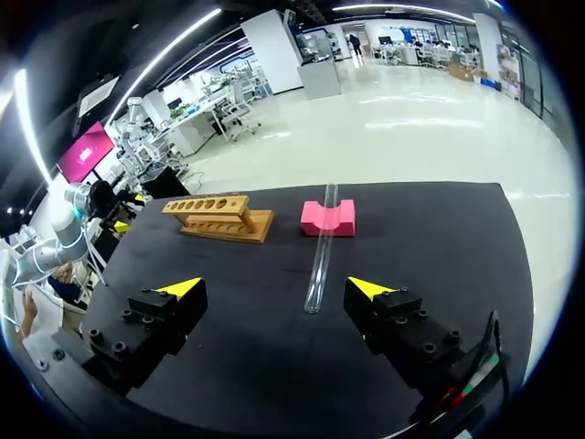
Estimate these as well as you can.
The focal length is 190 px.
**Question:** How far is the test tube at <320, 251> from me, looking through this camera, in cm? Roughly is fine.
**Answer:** 28

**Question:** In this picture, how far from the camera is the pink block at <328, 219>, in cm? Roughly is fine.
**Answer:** 29

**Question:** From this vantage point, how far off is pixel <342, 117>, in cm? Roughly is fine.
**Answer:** 240

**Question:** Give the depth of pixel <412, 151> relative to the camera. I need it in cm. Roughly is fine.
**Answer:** 151

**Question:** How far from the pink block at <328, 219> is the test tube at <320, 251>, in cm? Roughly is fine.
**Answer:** 5

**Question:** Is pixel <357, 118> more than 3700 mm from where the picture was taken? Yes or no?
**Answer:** no

